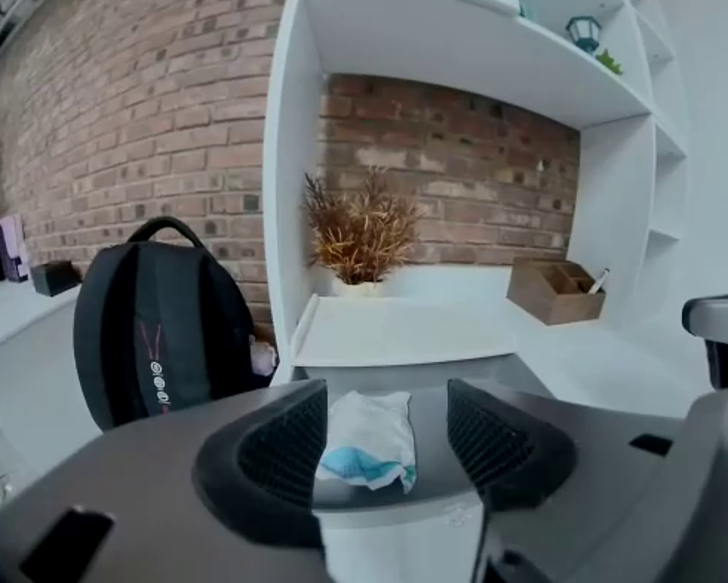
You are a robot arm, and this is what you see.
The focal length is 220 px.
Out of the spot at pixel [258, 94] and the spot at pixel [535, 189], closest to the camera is the spot at pixel [258, 94].
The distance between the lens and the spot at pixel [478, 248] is 56.6 cm.
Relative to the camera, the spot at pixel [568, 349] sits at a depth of 30.2 cm.
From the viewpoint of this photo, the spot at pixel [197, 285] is 27.6 cm away.
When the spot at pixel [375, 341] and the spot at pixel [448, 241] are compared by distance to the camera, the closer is the spot at pixel [375, 341].
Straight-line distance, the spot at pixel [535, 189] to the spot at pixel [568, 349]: 47.9 cm.
